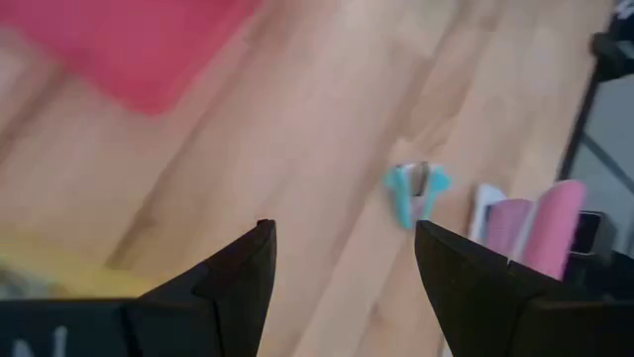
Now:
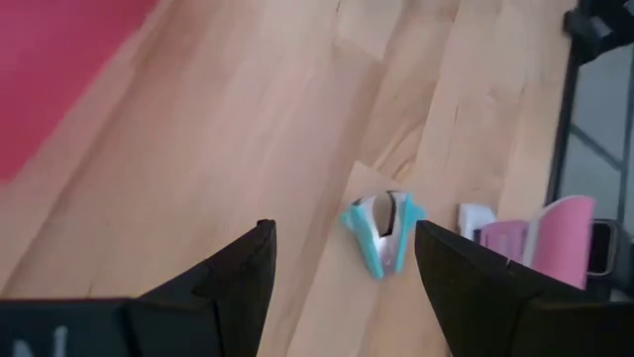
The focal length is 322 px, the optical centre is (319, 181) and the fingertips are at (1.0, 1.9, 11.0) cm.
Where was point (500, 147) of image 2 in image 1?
[518, 142]
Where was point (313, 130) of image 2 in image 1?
[370, 108]
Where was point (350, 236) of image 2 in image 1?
[389, 193]
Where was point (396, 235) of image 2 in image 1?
[425, 197]
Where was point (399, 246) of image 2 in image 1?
[426, 205]
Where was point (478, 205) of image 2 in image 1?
[492, 187]
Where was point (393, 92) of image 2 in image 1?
[436, 86]
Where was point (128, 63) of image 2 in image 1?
[243, 40]
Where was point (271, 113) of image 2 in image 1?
[341, 91]
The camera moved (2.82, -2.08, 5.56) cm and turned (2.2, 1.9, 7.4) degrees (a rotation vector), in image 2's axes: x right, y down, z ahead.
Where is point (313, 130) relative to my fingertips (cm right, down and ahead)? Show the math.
Same point in image 1: (370, 108)
Lens distortion: small
Corrected for the turn = (370, 108) rotated by (-2.2, -1.9, -7.4) degrees = (350, 116)
Disparity in x = 350 - 313 = 37 px
Pixels from centre = 350 - 319 = 31 px
Depth = (focal length * move right - pixels from centre * move ahead) / disparity = (322 * 2.82 - 31 * 5.56) / 37 = (908.04 - 172.36) / 37 = 735.68 / 37 = 19.9 cm
Right of the camera = (x - centre x) * depth / focal length = (313 - 319) * 19.9 / 322 = -0.4 cm
Down from the camera = (y - centre y) * depth / focal length = (130 - 181) * 19.9 / 322 = -3.2 cm
From the fingertips = (right, down, depth) - fingertips = (-0.4, -3.2, 19.9) - (1.0, 1.9, 11.0) = (-1.4, -5.1, 8.9) cm
Would the fingertips close on that exact spot? no
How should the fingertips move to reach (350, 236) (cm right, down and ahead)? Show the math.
Same point in image 1: (389, 193)
Lens distortion: small
Corrected for the turn = (389, 193) rotated by (-2.2, -1.9, -7.4) degrees = (380, 197)
Disparity in y = 197 - 236 = -39 px
Pixels from centre = 197 - 181 = 16 px
Depth = (focal length * move down - pixels from centre * move ahead) / disparity = (322 * (-2.08) - 16 * 5.56) / (-39) = (-669.76 - 88.96) / (-39) = -758.72 / (-39) = 19.5 cm
Right of the camera = (x - centre x) * depth / focal length = (350 - 319) * 19.5 / 322 = 1.9 cm
Down from the camera = (y - centre y) * depth / focal length = (236 - 181) * 19.5 / 322 = 3.3 cm
From the fingertips = (right, down, depth) - fingertips = (1.9, 3.3, 19.5) - (1.0, 1.9, 11.0) = (0.9, 1.4, 8.5) cm
Would the fingertips close on that exact spot? no
